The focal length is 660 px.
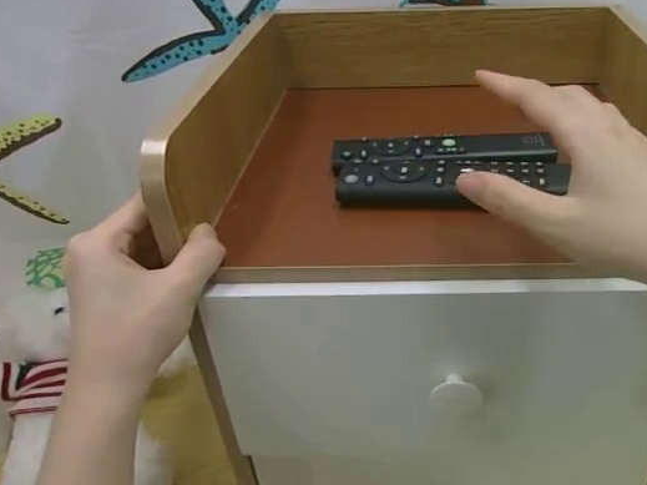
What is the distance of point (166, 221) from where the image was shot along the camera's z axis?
34.7 centimetres

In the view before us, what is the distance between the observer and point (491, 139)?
440 millimetres

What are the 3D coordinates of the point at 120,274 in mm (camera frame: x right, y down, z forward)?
(-95, 16, 338)

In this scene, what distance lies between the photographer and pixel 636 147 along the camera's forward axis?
9.78 inches

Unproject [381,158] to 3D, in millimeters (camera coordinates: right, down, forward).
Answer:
(37, -60, 423)

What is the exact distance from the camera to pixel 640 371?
368 millimetres

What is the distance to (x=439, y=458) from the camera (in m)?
0.437

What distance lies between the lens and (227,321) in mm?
371

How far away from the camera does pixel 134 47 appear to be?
62.4 cm

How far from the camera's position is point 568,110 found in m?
0.267

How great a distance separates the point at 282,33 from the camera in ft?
1.842
